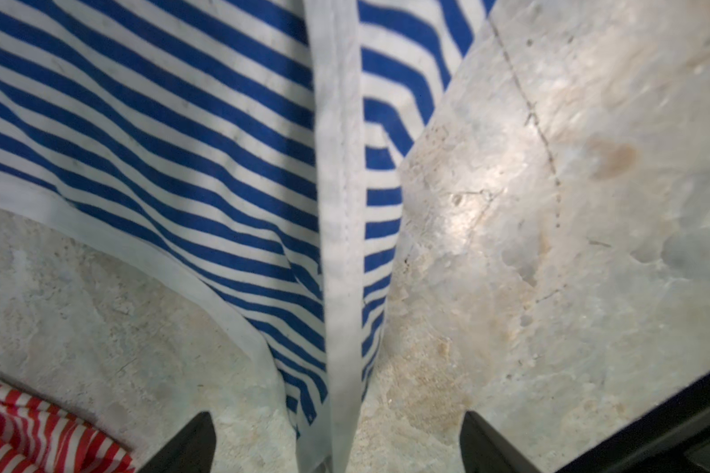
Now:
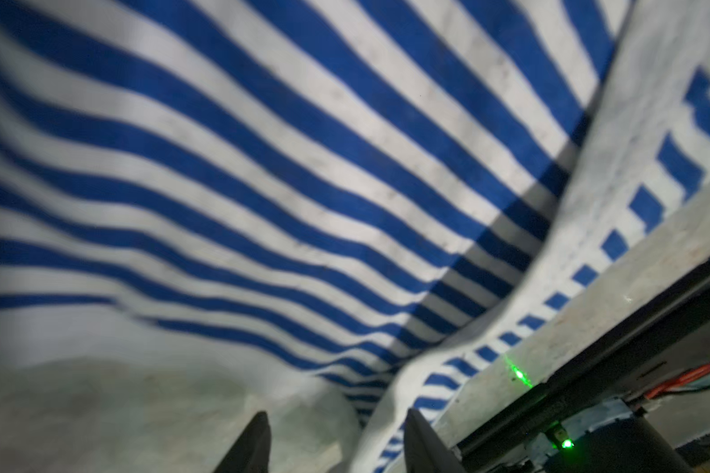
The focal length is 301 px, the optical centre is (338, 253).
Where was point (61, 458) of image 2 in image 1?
[147, 429]
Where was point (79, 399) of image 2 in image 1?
[170, 391]
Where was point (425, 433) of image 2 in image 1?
on the gripper
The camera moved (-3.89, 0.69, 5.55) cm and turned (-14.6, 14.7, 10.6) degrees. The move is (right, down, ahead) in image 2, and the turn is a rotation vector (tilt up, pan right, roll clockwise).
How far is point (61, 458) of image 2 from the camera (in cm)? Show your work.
Same point in image 1: (147, 429)
Lens distortion: small, but non-square pixels can throw off triangulation
Depth ≈ 10.1 cm
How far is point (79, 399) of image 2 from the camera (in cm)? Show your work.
Same point in image 1: (170, 391)
Lens distortion: small, but non-square pixels can throw off triangulation
Depth ≈ 8.6 cm
